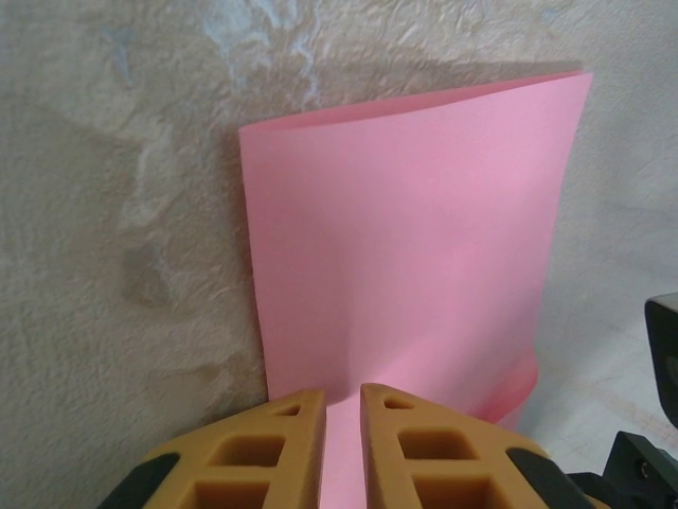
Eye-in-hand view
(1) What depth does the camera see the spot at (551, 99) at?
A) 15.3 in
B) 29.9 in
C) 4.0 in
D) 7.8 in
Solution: C)
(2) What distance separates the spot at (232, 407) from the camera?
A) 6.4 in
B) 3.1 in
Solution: B)
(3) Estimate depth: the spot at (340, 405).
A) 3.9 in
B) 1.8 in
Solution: A)
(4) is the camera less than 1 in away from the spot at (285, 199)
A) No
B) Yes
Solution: A)
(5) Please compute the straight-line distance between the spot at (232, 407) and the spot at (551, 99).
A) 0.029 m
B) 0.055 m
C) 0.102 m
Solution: C)
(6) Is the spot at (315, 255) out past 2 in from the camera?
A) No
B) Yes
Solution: B)
